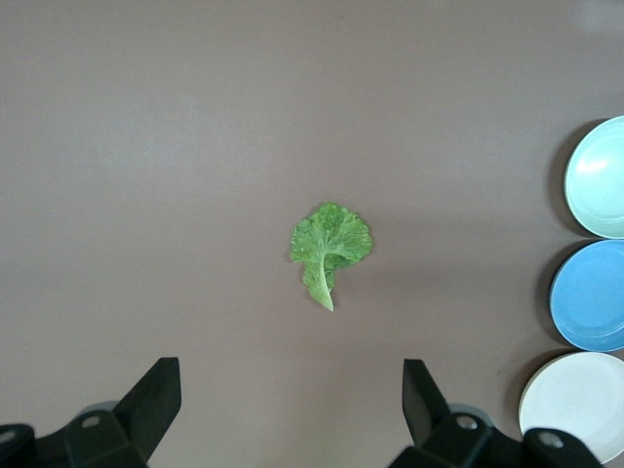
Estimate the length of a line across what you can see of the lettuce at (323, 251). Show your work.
True span ~ 14.2 cm
Edge pixels: (304, 283), (350, 211)
Span in pixels = sqrt((350 - 304)**2 + (283 - 211)**2) = 85 px
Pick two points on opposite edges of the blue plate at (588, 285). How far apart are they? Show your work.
True span ~ 18.4 cm
Edge pixels: (586, 247), (586, 349)
Span in pixels = 349 - 247 = 102 px
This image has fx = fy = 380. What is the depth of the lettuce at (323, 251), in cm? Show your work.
Distance from the camera = focal length * true span / span in pixels = 380 * 14.2 / 85 = 63.5 cm
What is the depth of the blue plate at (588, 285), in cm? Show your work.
Distance from the camera = focal length * true span / span in pixels = 380 * 18.4 / 102 = 68.5 cm
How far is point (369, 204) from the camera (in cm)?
62.0
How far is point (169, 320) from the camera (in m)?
0.64
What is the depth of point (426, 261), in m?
0.64
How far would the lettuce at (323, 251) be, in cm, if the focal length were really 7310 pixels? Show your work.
Distance from the camera = focal length * true span / span in pixels = 7310 * 14.2 / 85 = 1221.2 cm
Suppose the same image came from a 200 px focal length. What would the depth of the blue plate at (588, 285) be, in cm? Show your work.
Distance from the camera = focal length * true span / span in pixels = 200 * 18.4 / 102 = 36.1 cm
